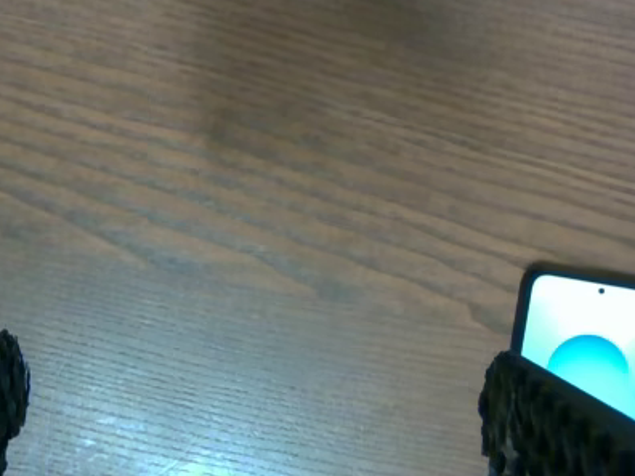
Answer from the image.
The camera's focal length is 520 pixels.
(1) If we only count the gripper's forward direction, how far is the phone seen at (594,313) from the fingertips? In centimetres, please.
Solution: 14.1 cm
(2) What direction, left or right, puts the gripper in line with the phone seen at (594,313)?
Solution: Right
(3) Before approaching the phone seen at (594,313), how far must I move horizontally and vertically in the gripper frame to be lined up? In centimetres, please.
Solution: 17.4 cm right; 9.5 cm down
